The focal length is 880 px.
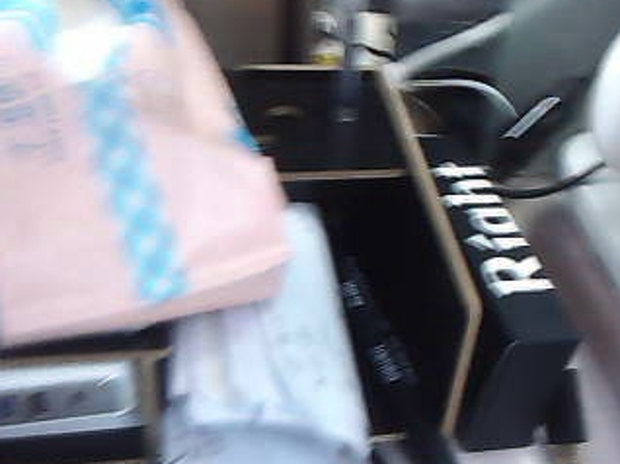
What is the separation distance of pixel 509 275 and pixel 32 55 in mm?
232

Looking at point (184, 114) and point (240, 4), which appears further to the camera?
point (240, 4)

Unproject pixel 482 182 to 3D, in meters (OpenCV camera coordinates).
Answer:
(0.095, -0.028, 0.488)

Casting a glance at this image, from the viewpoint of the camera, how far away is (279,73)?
0.487 meters

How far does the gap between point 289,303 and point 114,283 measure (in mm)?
84

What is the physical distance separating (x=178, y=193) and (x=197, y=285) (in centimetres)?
3.3

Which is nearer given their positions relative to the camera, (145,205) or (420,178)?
(145,205)

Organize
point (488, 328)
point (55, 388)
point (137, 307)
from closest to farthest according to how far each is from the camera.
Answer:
point (137, 307)
point (55, 388)
point (488, 328)

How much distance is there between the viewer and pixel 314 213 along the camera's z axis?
0.439 meters

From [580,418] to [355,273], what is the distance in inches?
5.23

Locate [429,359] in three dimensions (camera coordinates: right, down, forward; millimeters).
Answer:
(53, 57, 390)

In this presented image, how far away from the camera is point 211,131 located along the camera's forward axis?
32.6 cm

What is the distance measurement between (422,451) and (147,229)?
0.153m

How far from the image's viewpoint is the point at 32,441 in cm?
36.8

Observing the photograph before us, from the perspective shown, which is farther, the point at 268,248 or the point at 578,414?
the point at 578,414

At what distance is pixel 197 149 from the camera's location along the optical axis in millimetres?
320

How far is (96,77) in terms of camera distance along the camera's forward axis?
32.9 centimetres

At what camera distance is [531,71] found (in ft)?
1.925

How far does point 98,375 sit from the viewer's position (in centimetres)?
34.3

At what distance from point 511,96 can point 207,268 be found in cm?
33.0

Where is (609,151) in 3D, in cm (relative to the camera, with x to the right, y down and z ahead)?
(16.3, -4.4, 47.7)

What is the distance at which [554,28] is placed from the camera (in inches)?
22.54

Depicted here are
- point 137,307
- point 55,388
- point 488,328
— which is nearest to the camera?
point 137,307
